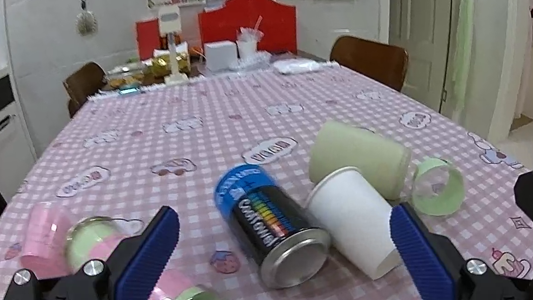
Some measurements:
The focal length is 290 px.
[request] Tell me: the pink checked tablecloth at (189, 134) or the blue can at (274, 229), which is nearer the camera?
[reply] The blue can.
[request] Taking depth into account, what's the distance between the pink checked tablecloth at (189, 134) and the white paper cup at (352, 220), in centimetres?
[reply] Roughly 36.0 cm.
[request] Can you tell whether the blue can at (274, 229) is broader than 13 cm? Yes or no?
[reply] No.
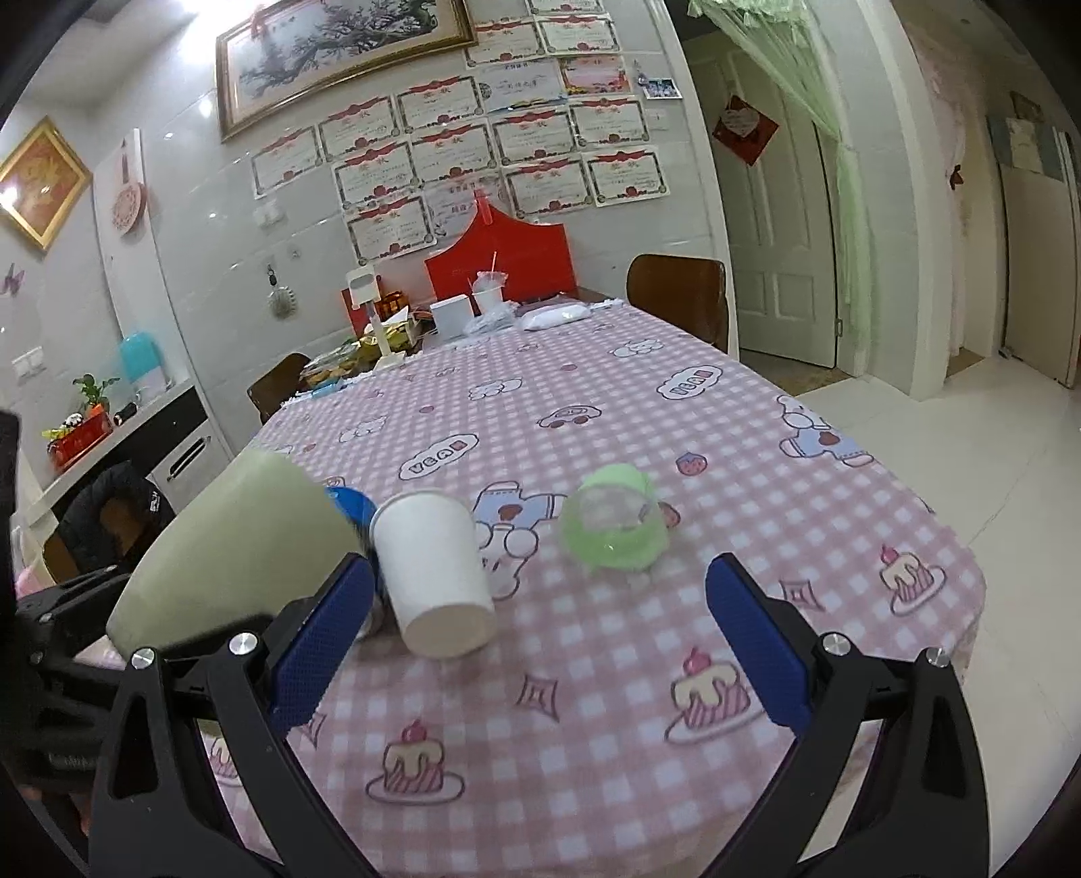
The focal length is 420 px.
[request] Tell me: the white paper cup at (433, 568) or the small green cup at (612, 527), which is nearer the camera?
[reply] The white paper cup.
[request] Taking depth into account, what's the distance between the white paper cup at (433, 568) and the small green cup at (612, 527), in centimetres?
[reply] Roughly 12.5 cm.
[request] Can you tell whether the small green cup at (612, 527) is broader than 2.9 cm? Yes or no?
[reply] Yes.
